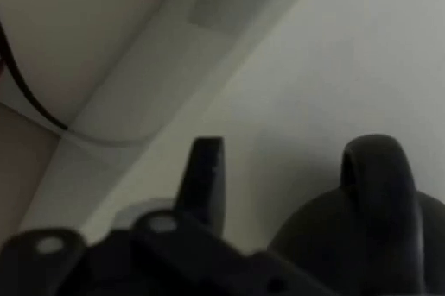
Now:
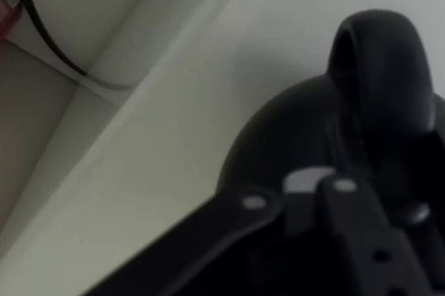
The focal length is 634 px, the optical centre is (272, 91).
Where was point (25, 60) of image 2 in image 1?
[6, 116]
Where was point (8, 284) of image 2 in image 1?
out of view
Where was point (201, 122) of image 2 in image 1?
hidden
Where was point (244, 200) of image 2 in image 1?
on the gripper
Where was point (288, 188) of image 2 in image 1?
on the gripper
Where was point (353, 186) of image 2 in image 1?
on the gripper
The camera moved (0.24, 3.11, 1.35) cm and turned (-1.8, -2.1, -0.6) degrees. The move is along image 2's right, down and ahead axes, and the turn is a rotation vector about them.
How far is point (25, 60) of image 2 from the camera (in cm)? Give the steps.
Match in image 1: (6, 116)
Lens distortion: small
Without the rotation = (6, 116) rotated by (1.8, 2.1, 0.6) degrees = (33, 93)
Parallax in y = 93 - 60 = 33 px
Pixels from centre = 93 - 91 = 2 px
Depth = (focal length * move down - pixels from centre * move ahead) / parallax = (634 * 3.11 - 2 * 1.35) / 33 = (1971.74 - 2.7) / 33 = 1969.04 / 33 = 59.7 cm
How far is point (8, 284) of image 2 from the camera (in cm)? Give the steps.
Match in image 1: out of view, so can't triangulate
Depth by eye ≈ 33.4 cm
